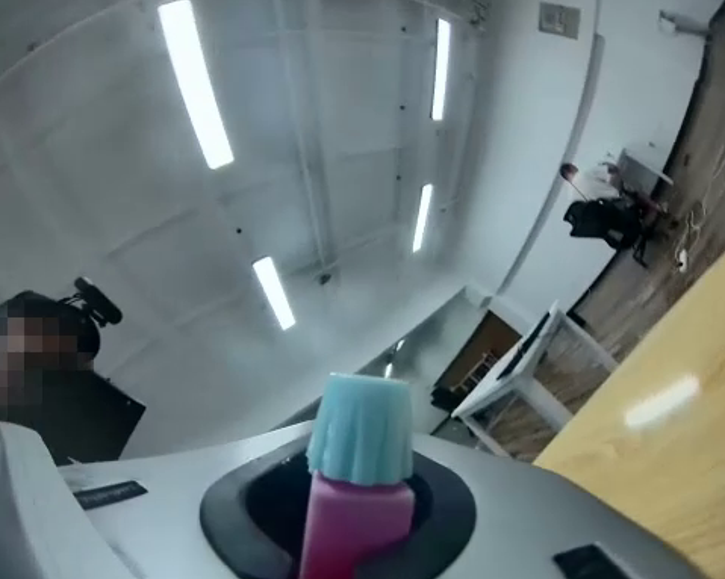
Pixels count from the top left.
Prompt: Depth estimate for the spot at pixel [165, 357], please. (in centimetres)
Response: 327.9

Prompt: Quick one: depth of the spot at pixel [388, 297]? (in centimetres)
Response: 601.2

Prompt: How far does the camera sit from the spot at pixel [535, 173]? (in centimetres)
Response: 361.0

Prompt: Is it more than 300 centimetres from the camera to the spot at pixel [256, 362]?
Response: Yes

